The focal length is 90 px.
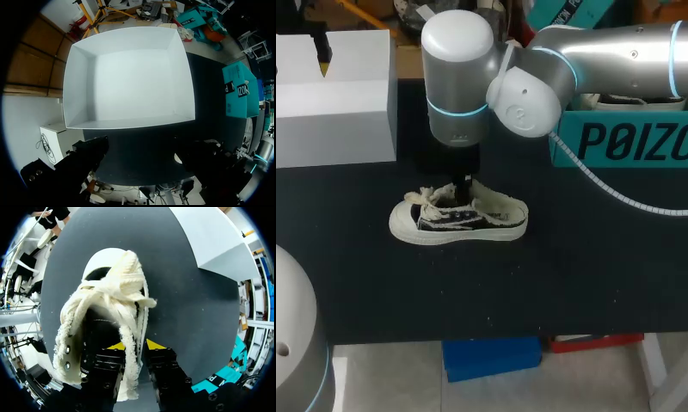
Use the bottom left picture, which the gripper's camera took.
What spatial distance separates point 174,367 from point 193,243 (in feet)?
0.844

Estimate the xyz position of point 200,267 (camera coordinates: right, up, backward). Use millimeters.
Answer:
(152, 96, -161)

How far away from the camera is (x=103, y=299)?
0.073 meters

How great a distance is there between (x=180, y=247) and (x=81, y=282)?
225 mm

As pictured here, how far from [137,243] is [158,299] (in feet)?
0.401

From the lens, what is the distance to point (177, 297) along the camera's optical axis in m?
0.157

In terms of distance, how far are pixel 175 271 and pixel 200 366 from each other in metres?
0.253

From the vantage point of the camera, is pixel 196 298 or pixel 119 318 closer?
pixel 119 318

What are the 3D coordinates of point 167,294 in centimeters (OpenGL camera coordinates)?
(5.5, 2.5, -15.5)

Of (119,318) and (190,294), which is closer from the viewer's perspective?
(119,318)

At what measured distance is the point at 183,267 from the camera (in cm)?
15.9

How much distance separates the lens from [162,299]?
0.506 feet

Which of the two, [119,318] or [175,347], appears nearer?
[119,318]

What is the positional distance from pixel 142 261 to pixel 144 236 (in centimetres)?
7.2

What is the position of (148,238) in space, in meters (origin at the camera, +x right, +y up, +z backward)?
(0.026, 0.151, -0.153)

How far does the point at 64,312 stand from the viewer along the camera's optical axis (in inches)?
2.57

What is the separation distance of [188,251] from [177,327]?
0.597 ft

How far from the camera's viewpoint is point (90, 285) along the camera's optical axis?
73mm

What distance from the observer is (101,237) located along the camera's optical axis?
14.5 centimetres

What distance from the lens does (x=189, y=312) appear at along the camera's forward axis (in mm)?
159

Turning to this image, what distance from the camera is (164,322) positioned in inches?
6.08
